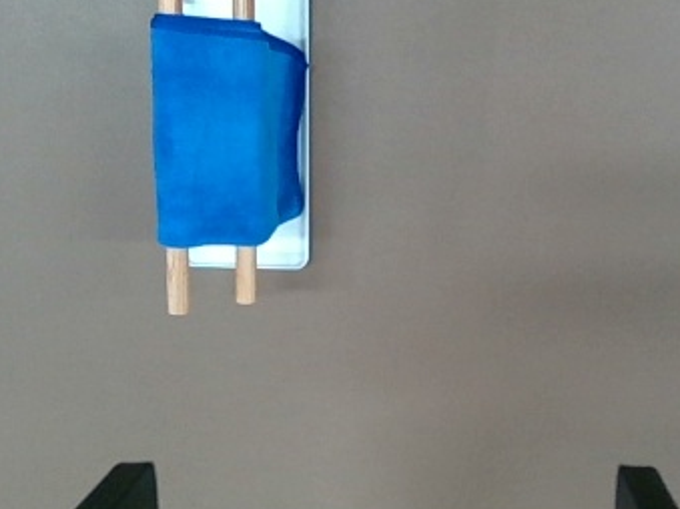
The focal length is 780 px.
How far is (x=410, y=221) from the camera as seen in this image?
65.2 centimetres

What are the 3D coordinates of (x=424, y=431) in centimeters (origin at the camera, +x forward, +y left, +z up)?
(69.1, -7.6, -15.6)

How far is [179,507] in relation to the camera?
0.730 metres

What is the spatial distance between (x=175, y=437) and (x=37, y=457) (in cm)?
12.5

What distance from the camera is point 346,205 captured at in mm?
655

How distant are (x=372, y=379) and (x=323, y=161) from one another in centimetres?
19.4

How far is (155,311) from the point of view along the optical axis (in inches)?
27.23

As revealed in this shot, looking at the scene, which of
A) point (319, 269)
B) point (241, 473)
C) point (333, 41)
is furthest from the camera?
point (241, 473)

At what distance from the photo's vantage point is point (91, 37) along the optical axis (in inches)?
25.49

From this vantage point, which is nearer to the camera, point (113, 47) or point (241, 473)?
point (113, 47)

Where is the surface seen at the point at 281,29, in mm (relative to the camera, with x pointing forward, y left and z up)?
(619, 45, 179)

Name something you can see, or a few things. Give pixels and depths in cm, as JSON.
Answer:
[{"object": "towel", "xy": [225, 129], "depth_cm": 54.3}]

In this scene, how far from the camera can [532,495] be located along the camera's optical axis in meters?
0.694

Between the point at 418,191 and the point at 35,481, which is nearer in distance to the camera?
the point at 418,191

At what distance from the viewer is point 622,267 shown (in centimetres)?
64.1

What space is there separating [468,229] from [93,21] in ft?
1.144

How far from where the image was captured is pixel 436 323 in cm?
66.8

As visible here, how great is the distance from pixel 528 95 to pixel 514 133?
3.3 cm
